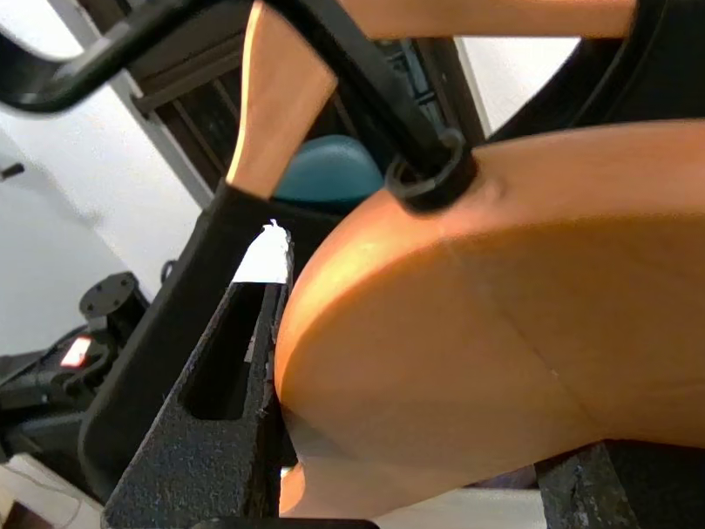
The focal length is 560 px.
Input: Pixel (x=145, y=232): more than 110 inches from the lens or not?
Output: No
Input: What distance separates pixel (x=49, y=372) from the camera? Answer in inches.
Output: Around 21.8 inches
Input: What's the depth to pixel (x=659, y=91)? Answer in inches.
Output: Around 10.8 inches
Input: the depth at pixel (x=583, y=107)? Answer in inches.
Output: Around 10.7 inches
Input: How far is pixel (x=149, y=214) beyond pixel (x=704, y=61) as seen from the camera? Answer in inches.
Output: Around 55.1 inches
